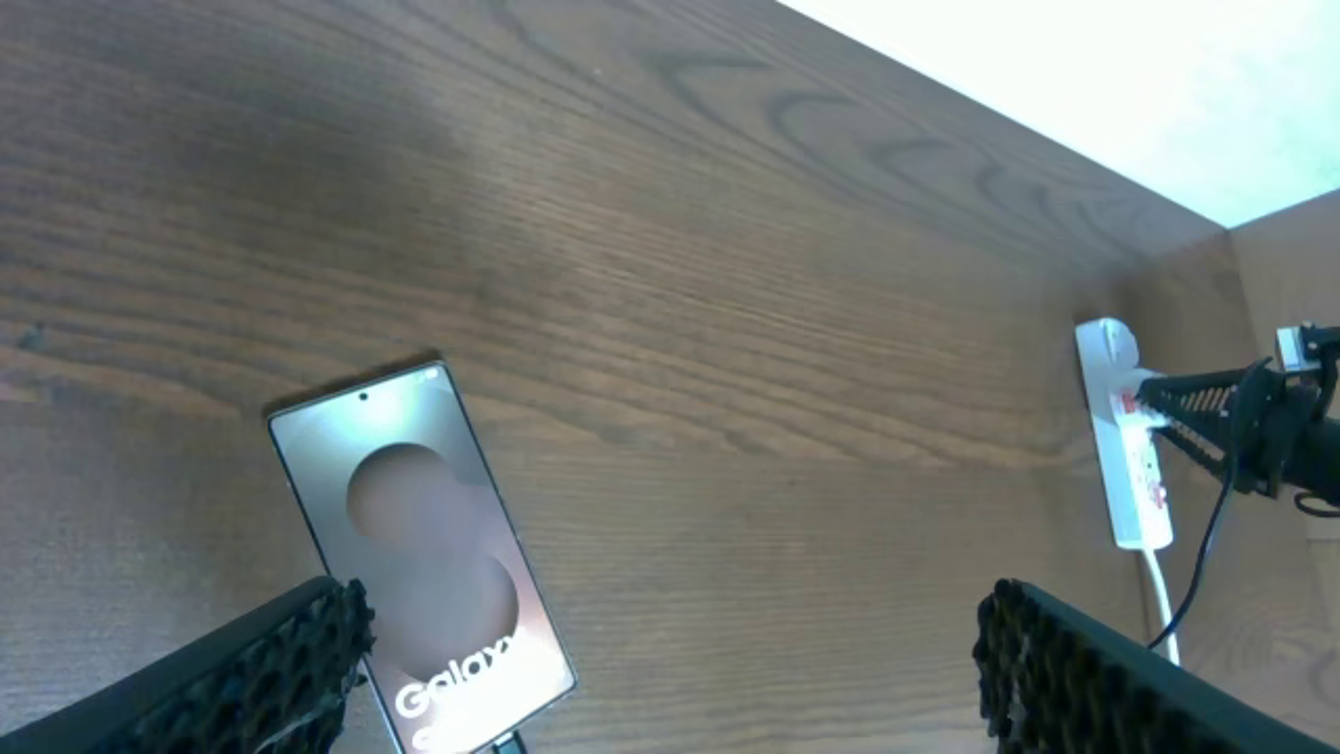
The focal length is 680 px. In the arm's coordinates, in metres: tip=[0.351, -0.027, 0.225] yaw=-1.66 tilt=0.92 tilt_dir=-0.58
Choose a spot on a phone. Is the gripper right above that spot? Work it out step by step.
Phone: at (388, 472)
Going straight down, the gripper lands at: (384, 605)
Offset right in the picture ≈ -0.007 m
Offset up in the picture ≈ 0.054 m
Picture right, in the arm's axes = (cos(yaw), sin(yaw)) = (cos(-1.66), sin(-1.66)) = (-0.089, -0.996)
Picture up, in the arm's axes = (-sin(yaw), cos(yaw)) = (0.996, -0.089)
Move = offset right × picture right + offset up × picture up = -0.007 × (-0.089, -0.996) + 0.054 × (0.996, -0.089) = (0.054, 0.002) m
Goal = tip + move = (0.351, -0.027) + (0.054, 0.002) = (0.405, -0.025) m
Distance to move = √(0.054² + 0.002²) = 0.054 m
Lined up (within 0.02 m)? 0.054 ≥ 0.02, so no
